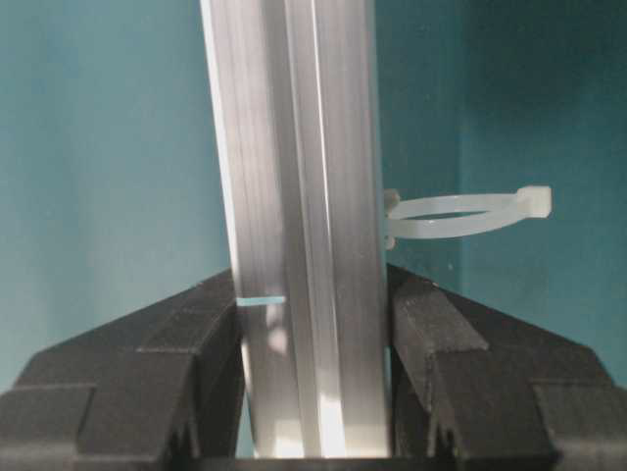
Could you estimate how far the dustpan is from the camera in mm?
Dustpan not found

Point column 193, row 154 and point column 340, row 413: distance in mm?
122 millimeters

Between point column 600, row 53 and point column 119, row 245, what's the distance in mm?
174 millimeters

